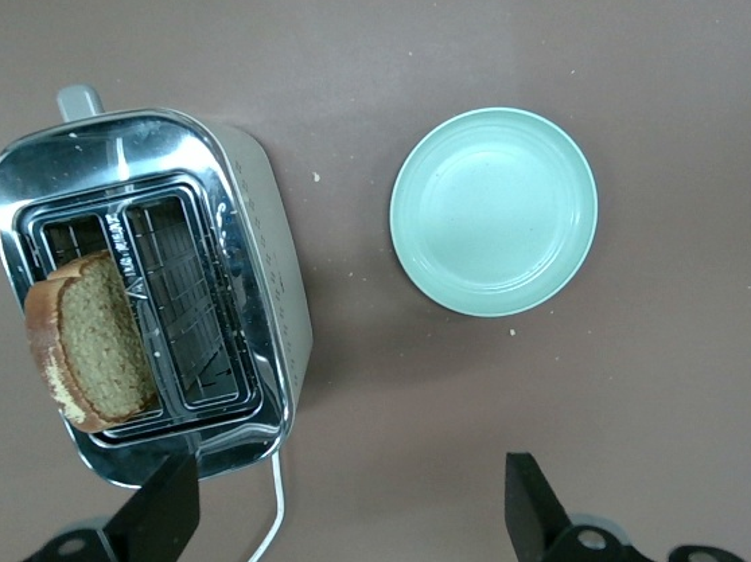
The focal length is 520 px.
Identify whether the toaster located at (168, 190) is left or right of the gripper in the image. left
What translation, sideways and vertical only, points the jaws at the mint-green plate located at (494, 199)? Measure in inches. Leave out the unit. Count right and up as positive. 4.5, 3.8
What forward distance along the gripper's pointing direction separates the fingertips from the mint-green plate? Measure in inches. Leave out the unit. 14.0
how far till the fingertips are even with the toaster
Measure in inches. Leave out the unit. 6.4
